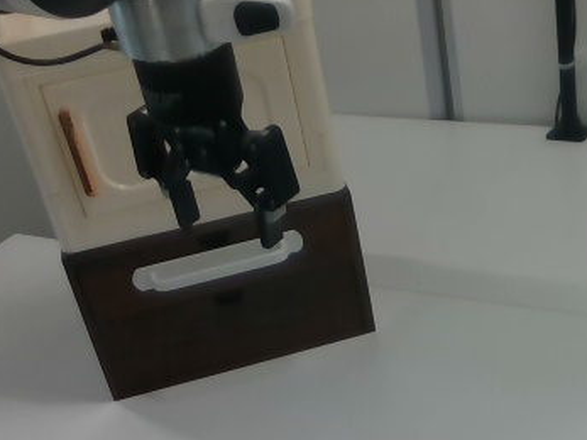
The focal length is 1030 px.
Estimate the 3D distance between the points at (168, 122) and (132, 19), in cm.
8.3
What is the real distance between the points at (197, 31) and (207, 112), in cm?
6.4
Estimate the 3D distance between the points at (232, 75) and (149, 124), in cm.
10.3
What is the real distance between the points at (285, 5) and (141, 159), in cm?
19.9
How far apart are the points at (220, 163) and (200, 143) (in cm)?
2.6
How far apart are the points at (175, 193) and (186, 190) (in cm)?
1.4
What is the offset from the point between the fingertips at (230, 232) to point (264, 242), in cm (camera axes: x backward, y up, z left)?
3.3, -1.2, -3.4
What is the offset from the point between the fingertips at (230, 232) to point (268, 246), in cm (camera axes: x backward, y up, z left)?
3.1, -1.5, -3.7
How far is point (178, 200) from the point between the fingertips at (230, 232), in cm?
5.2
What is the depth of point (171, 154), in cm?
83.2
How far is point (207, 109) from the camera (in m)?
0.774
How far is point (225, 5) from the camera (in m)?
0.736
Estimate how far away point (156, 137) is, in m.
0.849
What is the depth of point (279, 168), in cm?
80.2
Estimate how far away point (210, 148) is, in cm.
80.6
